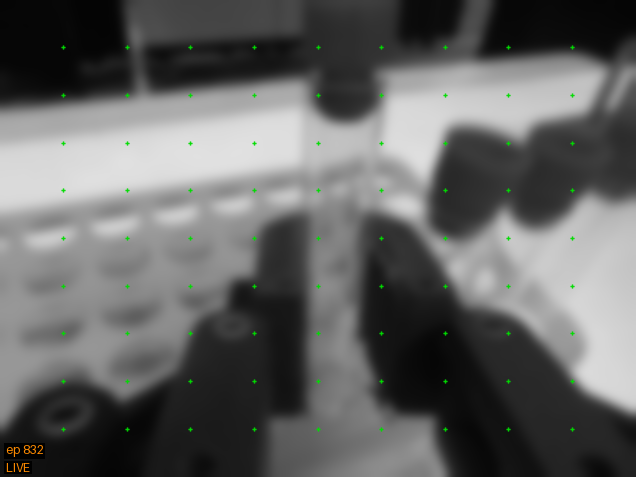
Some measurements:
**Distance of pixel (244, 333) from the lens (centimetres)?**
7.0 cm

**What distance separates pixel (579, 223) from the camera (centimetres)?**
12.5 cm

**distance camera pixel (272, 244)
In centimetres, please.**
9.2 cm

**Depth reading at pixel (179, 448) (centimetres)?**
4.9 cm

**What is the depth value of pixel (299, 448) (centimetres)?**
10.0 cm

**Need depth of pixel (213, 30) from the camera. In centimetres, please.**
157.8 cm

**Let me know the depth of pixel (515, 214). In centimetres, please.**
10.8 cm

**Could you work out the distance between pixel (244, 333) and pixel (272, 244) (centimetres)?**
2.6 cm

